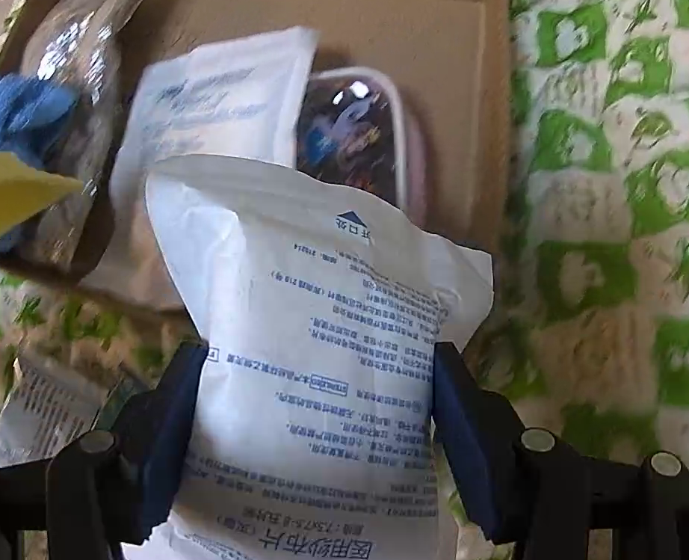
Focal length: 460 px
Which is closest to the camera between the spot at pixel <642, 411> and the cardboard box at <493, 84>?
spot at pixel <642, 411>

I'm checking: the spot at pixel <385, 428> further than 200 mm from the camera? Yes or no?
no

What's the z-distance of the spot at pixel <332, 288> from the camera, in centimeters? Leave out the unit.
10.2

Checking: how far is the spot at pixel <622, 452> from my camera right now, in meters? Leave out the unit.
0.134

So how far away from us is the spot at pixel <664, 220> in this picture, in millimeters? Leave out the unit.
160

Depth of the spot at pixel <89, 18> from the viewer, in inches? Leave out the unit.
8.3

